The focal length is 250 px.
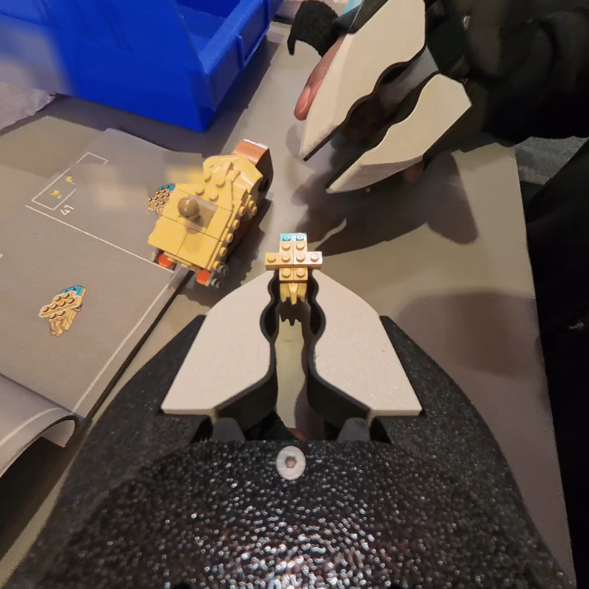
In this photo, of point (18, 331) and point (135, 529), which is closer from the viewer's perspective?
point (135, 529)

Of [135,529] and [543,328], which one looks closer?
[135,529]

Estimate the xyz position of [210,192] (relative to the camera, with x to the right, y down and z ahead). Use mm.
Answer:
(-43, -52, 126)

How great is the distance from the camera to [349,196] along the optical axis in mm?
209

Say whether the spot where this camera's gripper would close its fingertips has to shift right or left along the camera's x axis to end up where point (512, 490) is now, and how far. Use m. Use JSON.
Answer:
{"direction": "right", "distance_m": 0.044}

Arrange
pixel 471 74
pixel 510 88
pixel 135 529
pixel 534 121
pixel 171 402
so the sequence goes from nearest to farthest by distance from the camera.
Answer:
1. pixel 135 529
2. pixel 171 402
3. pixel 471 74
4. pixel 510 88
5. pixel 534 121

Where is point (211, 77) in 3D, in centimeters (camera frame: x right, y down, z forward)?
(-5.9, -15.3, 17.4)

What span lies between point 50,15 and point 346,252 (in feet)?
0.811

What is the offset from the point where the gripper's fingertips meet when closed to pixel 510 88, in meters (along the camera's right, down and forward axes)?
(0.191, -0.171, 0.075)

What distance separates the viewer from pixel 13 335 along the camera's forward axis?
0.450 feet

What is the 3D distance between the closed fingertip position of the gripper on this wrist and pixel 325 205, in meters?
0.090

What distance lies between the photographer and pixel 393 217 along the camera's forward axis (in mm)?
206

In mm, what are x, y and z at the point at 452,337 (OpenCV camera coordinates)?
(110, 30, 171)

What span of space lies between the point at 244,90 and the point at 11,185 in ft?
0.690

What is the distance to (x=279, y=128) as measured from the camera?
23.1 centimetres

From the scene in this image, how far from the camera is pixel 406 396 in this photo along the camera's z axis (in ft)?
0.217

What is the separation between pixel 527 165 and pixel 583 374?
2059 mm

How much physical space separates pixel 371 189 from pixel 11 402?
10.20 inches

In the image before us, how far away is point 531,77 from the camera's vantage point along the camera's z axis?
0.214m

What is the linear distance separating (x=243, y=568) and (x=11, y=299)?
7.66 inches

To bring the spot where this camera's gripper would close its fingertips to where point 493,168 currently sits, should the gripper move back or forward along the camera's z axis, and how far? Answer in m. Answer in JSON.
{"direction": "forward", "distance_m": 0.099}

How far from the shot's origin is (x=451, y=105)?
5.40 inches

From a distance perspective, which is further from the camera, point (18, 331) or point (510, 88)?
point (510, 88)

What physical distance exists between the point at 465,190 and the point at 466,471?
25.1cm

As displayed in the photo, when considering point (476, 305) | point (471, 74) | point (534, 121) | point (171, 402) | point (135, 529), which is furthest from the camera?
point (534, 121)

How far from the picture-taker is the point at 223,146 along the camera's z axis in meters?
0.215

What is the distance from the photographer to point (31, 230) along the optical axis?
16.3cm
